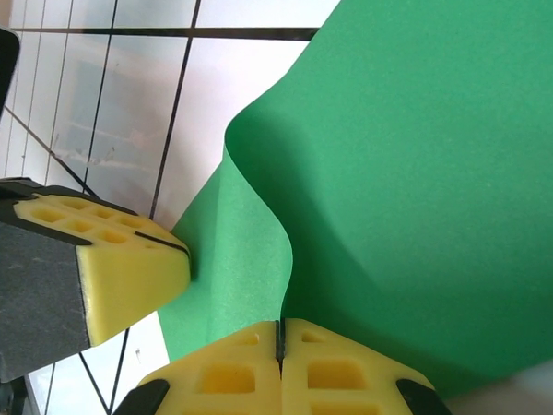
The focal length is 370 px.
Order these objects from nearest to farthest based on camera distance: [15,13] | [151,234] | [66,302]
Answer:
1. [66,302]
2. [151,234]
3. [15,13]

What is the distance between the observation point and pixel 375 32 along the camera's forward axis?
0.301ft

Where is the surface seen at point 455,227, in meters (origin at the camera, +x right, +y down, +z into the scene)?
(0.037, 0.004, 0.076)

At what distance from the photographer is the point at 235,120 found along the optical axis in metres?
0.12

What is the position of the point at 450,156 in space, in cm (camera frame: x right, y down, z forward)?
(3.7, -1.1, 7.7)

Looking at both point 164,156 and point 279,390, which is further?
point 164,156

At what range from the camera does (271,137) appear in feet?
0.37

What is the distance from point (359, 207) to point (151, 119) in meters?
0.13

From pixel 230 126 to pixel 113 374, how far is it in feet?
0.52

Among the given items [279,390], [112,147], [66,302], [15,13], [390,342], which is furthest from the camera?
[15,13]

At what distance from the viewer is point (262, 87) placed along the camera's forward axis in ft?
0.40

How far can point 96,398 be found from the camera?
0.689ft

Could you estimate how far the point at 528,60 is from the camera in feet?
0.23

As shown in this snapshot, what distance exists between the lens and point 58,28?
313 mm

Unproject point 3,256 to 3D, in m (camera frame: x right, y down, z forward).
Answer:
(-0.085, 0.015, 0.112)

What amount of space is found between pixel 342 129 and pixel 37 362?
4.83 inches

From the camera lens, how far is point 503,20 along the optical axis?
72 mm

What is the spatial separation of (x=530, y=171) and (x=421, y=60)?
34 millimetres

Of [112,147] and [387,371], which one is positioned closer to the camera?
[387,371]

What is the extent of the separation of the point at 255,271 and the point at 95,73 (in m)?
0.21

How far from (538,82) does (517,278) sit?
0.04m

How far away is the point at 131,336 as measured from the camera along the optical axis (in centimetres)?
18.1

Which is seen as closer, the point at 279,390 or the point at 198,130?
the point at 279,390
